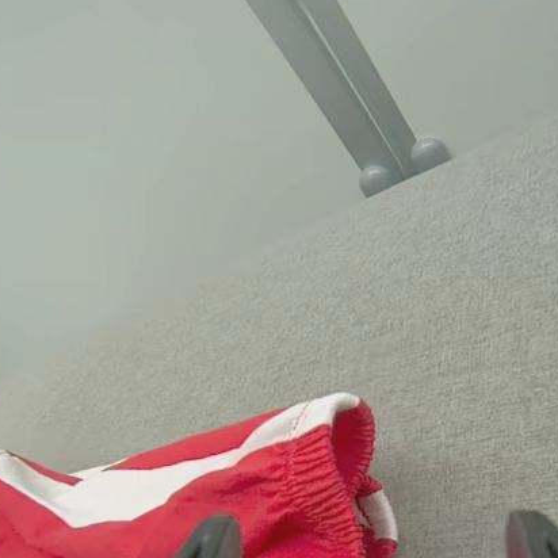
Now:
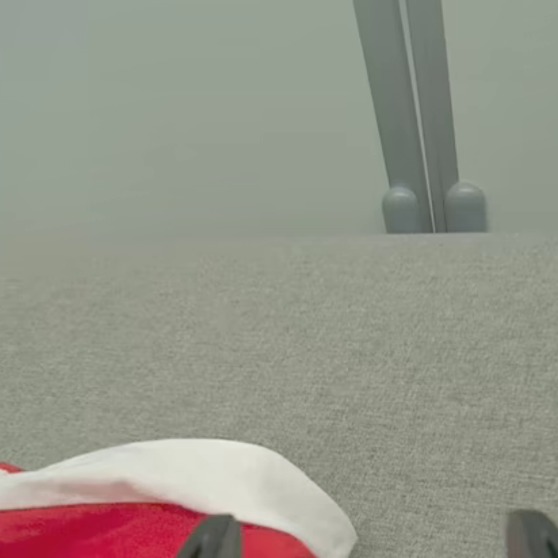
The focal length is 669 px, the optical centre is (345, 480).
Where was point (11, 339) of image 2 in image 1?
[77, 402]
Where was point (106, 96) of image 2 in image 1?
[117, 192]
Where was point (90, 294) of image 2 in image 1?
[123, 349]
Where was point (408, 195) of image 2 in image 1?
[380, 170]
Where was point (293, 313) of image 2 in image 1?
[254, 306]
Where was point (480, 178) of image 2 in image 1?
[433, 131]
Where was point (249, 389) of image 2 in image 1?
[227, 373]
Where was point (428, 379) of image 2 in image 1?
[343, 317]
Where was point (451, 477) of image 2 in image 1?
[358, 380]
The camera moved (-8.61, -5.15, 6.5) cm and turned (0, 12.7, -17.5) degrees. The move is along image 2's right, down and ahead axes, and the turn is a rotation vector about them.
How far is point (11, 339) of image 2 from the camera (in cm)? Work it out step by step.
Same point in image 1: (77, 402)
Lens distortion: small
Without the rotation = (77, 402) rotated by (0, -12.7, 17.5) degrees = (-70, 282)
Disparity in x = -70 - 11 = -81 px
Pixels from centre = -70 - 345 = -415 px
Depth = (focal length * move right - pixels from centre * move ahead) / disparity = (669 * (-8.61) - (-415) * 6.5) / (-81) = (-5760.09 - (-2697.5)) / (-81) = -3062.59 / (-81) = 37.8 cm
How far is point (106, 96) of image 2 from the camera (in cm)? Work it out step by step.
Same point in image 1: (117, 192)
Lens distortion: too large to triangulate
Depth by eye ~ 70.7 cm
